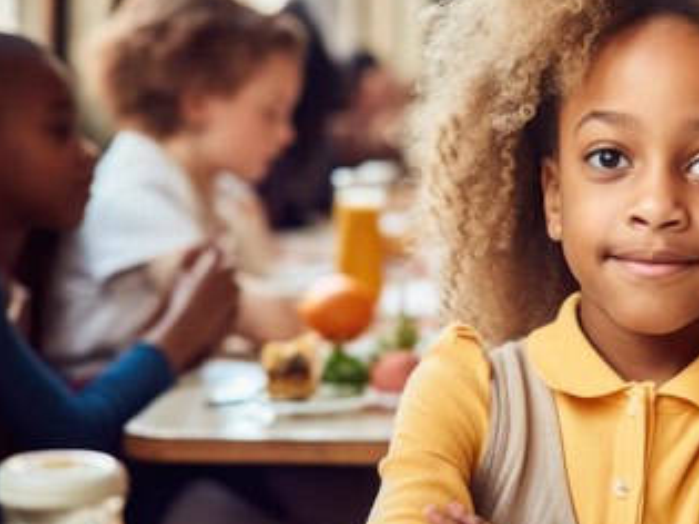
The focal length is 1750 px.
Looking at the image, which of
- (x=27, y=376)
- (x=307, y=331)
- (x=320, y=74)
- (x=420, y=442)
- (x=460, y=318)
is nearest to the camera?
(x=420, y=442)

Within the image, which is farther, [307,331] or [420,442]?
[307,331]

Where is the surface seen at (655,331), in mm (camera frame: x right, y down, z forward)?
(253, 58, 1432)

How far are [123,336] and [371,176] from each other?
1541mm

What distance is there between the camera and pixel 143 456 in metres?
2.20

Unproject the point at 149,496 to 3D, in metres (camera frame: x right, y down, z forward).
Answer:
(-0.31, 0.36, 2.73)

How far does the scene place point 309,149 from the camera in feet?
17.2

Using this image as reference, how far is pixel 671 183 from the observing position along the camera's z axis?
1.39m

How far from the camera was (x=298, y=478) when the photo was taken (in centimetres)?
304

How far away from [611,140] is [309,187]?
4047mm

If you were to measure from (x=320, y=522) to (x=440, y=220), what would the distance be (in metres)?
1.47

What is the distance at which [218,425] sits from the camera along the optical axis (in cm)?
225

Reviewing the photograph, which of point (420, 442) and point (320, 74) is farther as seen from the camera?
point (320, 74)

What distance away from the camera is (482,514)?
147 centimetres

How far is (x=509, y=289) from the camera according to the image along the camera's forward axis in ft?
5.45

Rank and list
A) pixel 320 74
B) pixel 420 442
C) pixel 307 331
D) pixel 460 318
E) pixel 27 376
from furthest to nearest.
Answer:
pixel 320 74
pixel 307 331
pixel 27 376
pixel 460 318
pixel 420 442

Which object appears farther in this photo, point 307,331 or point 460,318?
point 307,331

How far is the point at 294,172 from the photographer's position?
523 cm

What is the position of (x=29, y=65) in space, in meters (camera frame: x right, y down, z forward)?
(-0.44, -0.27, 2.45)

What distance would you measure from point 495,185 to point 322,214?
13.4 ft

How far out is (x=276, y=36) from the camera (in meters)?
3.53

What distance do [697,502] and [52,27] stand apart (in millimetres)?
3012

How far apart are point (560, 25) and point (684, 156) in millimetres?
173
